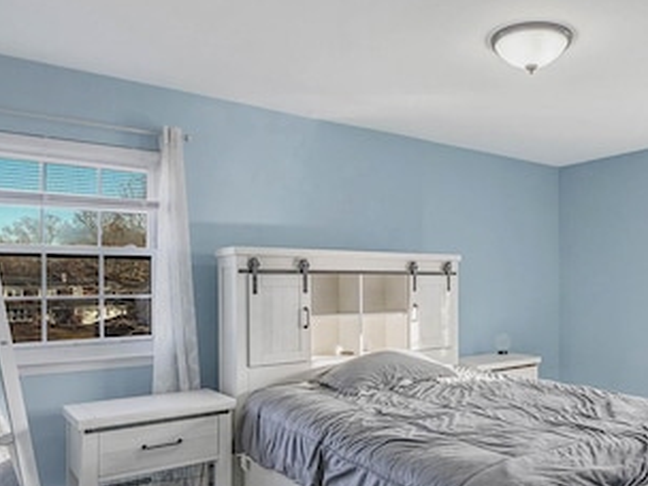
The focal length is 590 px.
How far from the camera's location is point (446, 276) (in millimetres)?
4261

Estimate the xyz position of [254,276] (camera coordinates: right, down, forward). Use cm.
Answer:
(-36, 20, 358)

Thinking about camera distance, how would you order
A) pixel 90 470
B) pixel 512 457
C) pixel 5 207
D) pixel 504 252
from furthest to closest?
pixel 504 252 → pixel 5 207 → pixel 90 470 → pixel 512 457

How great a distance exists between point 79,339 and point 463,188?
117 inches

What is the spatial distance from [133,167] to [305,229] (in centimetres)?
110

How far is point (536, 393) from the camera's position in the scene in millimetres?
2942

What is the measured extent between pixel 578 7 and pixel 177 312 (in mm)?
2618

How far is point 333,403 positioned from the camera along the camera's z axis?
298 cm

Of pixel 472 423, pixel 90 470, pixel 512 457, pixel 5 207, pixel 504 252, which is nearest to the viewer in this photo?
pixel 512 457

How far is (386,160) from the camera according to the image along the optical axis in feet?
15.0

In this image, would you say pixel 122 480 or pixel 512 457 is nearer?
pixel 512 457

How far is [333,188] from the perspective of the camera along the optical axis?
432 centimetres

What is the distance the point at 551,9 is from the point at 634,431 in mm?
1777

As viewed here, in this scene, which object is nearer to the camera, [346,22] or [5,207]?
[346,22]

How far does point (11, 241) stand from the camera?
11.5 ft

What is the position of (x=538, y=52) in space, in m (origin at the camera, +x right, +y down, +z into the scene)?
(0.96, -0.85, 2.55)

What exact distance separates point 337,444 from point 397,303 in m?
1.73

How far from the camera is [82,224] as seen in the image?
3666mm

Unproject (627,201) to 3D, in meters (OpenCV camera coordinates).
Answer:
(2.64, -0.37, 4.76)

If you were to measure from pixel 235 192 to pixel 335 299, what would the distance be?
3.01 feet

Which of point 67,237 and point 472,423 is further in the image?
point 67,237

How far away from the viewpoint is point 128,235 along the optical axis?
3.78 meters

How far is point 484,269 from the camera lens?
4.98 metres
